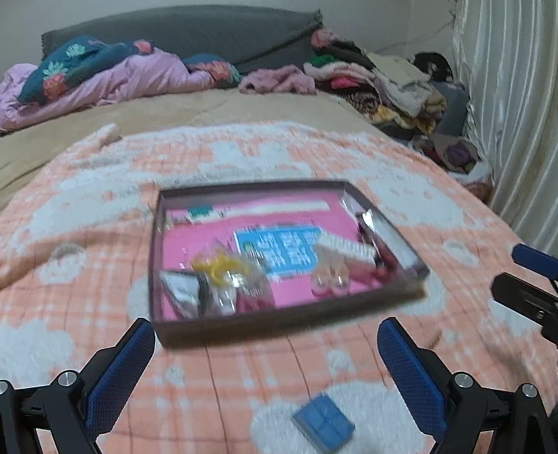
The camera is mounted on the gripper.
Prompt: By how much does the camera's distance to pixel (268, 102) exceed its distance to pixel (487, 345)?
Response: 88.4 centimetres

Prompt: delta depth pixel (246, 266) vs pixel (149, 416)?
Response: 11.0 centimetres

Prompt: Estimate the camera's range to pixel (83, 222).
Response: 33.9 centimetres

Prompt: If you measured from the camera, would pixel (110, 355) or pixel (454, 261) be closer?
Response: pixel (110, 355)

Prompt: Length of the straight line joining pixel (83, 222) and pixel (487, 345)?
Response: 57.7 centimetres

